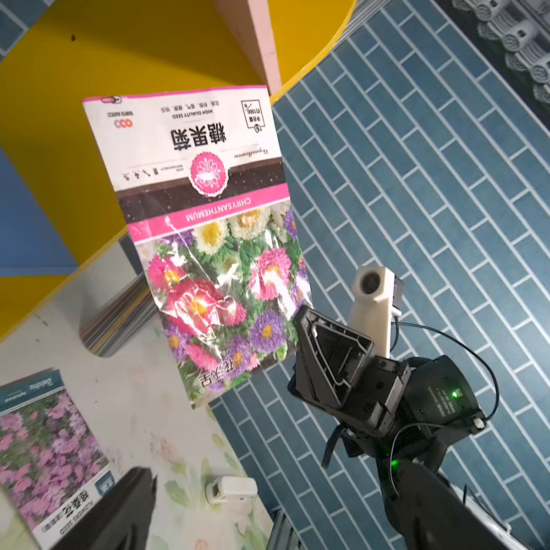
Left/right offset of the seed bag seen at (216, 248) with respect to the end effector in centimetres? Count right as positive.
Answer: -3.8
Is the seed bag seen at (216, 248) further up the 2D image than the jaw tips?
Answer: yes
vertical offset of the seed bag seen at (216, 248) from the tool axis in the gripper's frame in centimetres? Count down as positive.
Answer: -2.2
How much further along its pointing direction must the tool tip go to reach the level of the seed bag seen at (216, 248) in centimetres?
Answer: 13.0
